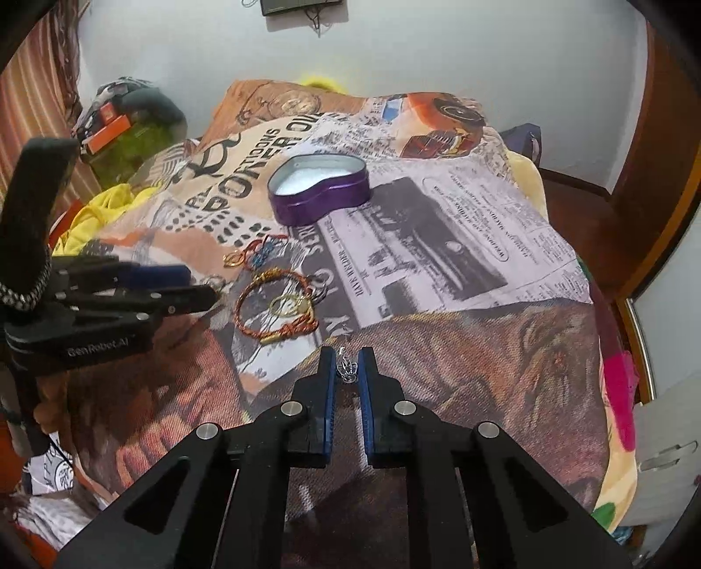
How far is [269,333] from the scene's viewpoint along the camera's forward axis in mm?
158

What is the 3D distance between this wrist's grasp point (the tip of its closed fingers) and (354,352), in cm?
2.0

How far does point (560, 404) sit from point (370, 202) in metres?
0.234

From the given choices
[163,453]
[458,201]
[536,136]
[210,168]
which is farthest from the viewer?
[536,136]

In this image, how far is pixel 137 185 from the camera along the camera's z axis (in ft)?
2.765

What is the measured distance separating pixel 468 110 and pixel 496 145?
252 mm

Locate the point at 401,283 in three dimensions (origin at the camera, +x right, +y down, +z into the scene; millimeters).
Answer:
(39, -4, 173)

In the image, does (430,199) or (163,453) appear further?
(430,199)

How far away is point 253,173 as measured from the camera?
0.969 feet

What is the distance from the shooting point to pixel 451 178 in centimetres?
26.7

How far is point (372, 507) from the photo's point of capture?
0.095 metres

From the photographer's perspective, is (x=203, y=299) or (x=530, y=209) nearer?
(x=203, y=299)

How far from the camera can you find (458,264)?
0.594 ft

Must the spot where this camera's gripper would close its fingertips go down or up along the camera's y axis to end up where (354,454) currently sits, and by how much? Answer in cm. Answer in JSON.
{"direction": "down", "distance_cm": 4.1}

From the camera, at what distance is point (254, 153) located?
35.1 centimetres

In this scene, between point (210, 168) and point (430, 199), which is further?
point (210, 168)

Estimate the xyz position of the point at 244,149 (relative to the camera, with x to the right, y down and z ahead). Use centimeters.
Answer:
(-14.8, -21.4, 35.8)

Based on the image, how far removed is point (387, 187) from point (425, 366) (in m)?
0.197

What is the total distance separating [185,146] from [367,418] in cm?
119.2

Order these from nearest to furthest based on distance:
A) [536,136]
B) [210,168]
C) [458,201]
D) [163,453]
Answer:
[163,453], [458,201], [210,168], [536,136]

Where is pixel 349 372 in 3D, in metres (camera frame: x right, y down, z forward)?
(0.005, 0.045, 0.140)

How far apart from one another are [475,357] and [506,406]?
0.034 meters

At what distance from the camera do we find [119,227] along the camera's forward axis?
21.8cm

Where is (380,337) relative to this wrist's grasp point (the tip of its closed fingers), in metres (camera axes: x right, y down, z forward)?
(0.021, -0.009, 0.022)

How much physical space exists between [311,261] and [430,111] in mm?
583

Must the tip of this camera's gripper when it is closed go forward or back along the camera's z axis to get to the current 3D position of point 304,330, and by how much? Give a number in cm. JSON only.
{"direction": "forward", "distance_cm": 3.3}

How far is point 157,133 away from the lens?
121.5cm
